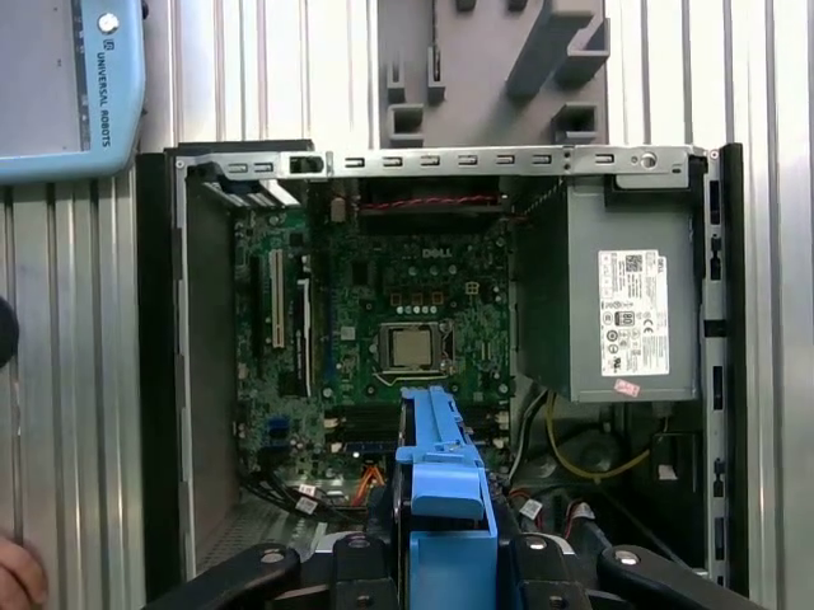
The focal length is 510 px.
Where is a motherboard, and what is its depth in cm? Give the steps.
Pixel: (354, 311)
Opposite edges: (237, 336), (508, 334)
Size in the image = sqrt((508 - 237)^2 + (336 - 334)^2) = 271 px
Actual size ≈ 24.2 cm
Depth = focal length * actual size / size in the image = 510 * 24.2 / 271 = 45.5 cm
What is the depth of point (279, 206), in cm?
44.1
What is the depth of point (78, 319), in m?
0.462
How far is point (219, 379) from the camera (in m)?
0.389
